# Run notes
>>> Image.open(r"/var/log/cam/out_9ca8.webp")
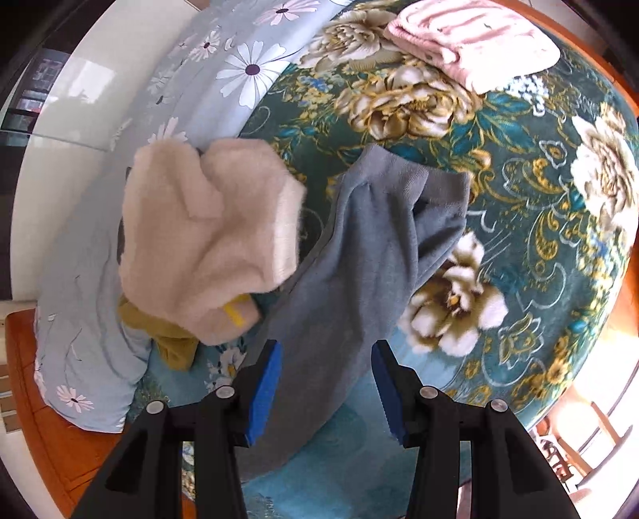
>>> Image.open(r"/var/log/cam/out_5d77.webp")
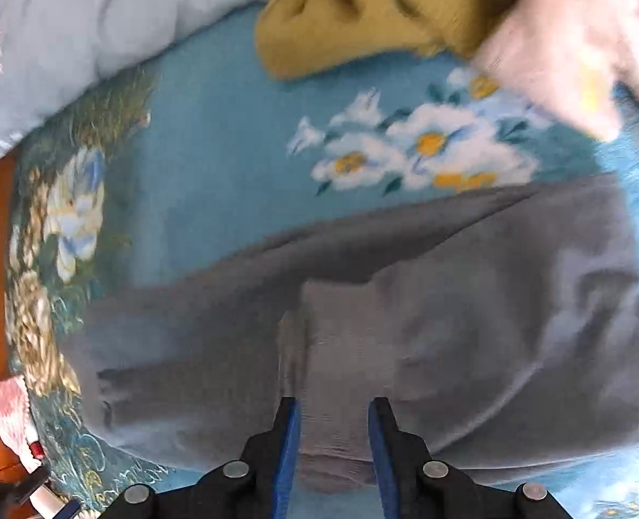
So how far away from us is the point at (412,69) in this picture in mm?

around 248 mm

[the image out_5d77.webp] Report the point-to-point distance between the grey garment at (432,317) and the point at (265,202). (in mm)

around 169 mm

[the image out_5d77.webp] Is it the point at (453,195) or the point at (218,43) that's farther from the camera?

the point at (218,43)

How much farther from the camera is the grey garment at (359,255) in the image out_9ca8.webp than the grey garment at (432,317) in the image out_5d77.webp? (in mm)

107 mm

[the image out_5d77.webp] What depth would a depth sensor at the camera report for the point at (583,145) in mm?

around 193 mm

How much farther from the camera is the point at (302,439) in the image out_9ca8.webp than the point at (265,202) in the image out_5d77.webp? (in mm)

80 mm

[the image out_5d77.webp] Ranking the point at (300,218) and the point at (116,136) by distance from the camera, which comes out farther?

the point at (116,136)

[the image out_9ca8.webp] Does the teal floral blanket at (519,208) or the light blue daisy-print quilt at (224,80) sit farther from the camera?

the light blue daisy-print quilt

